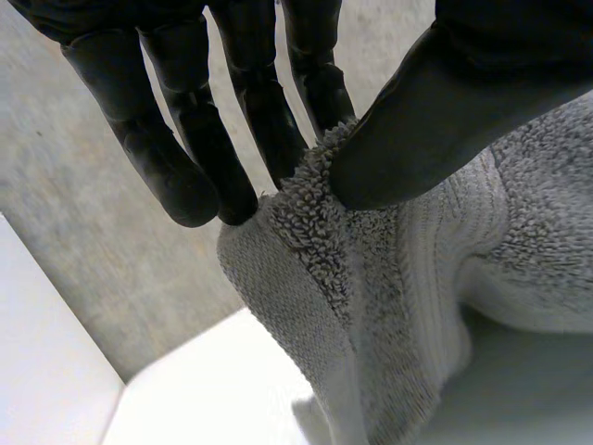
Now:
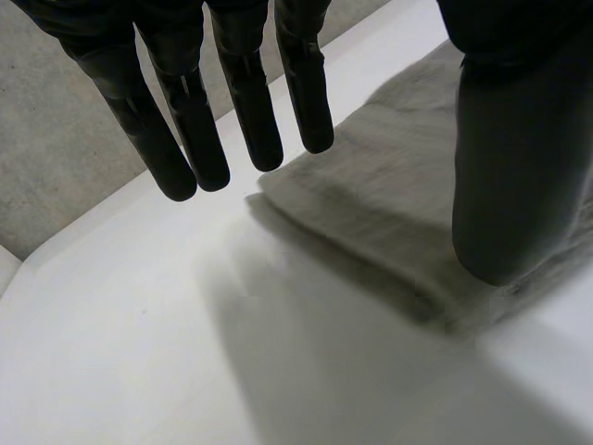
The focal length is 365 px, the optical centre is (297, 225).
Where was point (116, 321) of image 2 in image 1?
out of view
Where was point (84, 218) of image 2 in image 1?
[180, 352]
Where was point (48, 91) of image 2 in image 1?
[173, 249]
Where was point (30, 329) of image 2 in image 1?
out of view
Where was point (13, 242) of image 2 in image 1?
[121, 365]
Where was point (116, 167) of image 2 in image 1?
[211, 308]
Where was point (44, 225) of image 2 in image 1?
[146, 353]
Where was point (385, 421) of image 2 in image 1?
out of view
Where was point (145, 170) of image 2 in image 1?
[233, 312]
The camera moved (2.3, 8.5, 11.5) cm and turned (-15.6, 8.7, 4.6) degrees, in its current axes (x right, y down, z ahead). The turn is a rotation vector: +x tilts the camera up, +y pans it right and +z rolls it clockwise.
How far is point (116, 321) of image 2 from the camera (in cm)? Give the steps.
Same point in image 1: out of view, so can't triangulate
Depth by eye: about 27.2 cm
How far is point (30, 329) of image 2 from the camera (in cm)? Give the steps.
Same point in image 1: out of view, so can't triangulate
Depth by eye: about 34.0 cm
